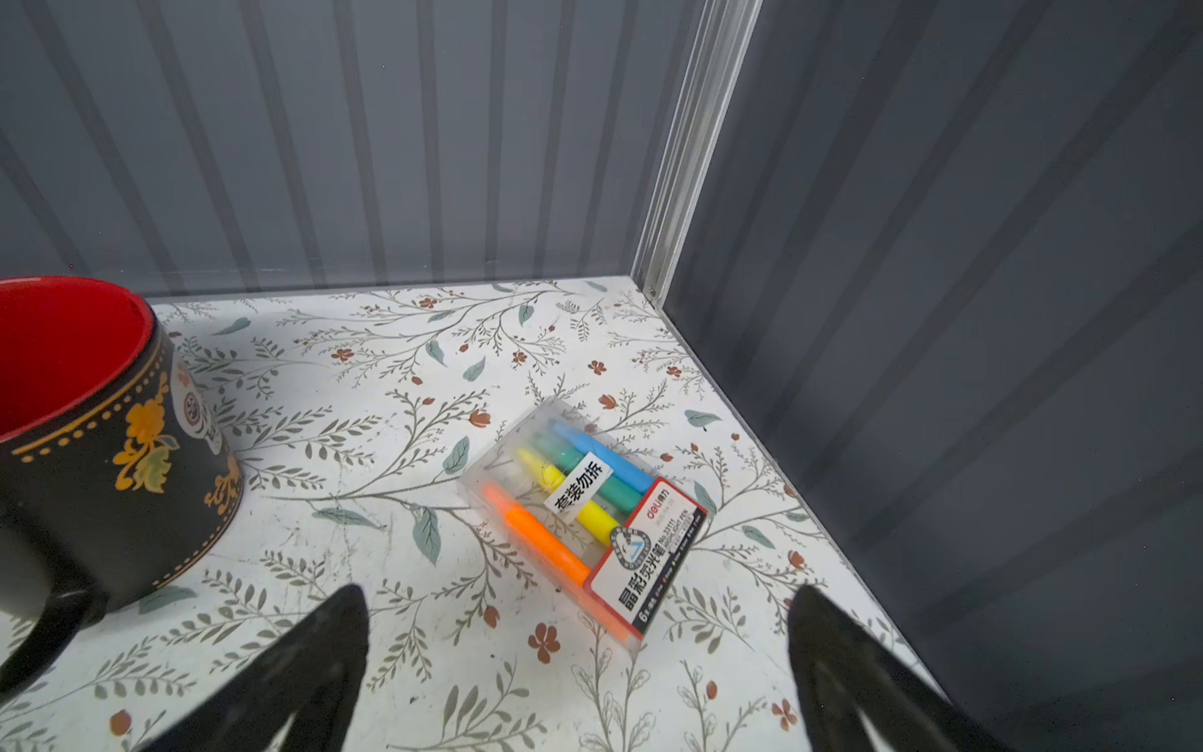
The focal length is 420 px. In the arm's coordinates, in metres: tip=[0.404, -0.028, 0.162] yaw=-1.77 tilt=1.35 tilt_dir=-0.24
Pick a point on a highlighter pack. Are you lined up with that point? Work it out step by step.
Highlighter pack: at (586, 514)
Spot straight below the gripper: below the image
Gap right in the image ≈ 0.030 m
Gap up in the image ≈ 0.105 m
Image right, in the arm's axes = (cos(yaw), sin(yaw)) = (cos(-1.77), sin(-1.77)) = (-0.198, -0.980)
Image up, in the arm's axes = (-sin(yaw), cos(yaw)) = (0.980, -0.198)
Move = gap right × image right + gap up × image up = 0.030 × (-0.198, -0.980) + 0.105 × (0.980, -0.198) = (0.097, -0.050) m
Target = tip + move = (0.404, -0.028) + (0.097, -0.050) = (0.501, -0.078) m
Length of the move = √(0.097² + (-0.050)²) = 0.109 m
Lined up (within 0.02 m)? 0.109 ≥ 0.02, so no
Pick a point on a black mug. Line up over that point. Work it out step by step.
Black mug: at (98, 456)
Spot straight below the gripper: below the image
Gap right in the image ≈ -0.179 m
Gap up in the image ≈ 0.066 m
Image right, in the arm's axes = (cos(yaw), sin(yaw)) = (cos(-1.77), sin(-1.77)) = (-0.198, -0.980)
Image up, in the arm's axes = (-sin(yaw), cos(yaw)) = (0.980, -0.198)
Move = gap right × image right + gap up × image up = -0.179 × (-0.198, -0.980) + 0.066 × (0.980, -0.198) = (0.100, 0.162) m
Target = tip + move = (0.404, -0.028) + (0.100, 0.162) = (0.504, 0.134) m
Length of the move = √(0.100² + 0.162²) = 0.190 m
Lined up to begin with (within 0.02 m)? 0.190 ≥ 0.02, so no
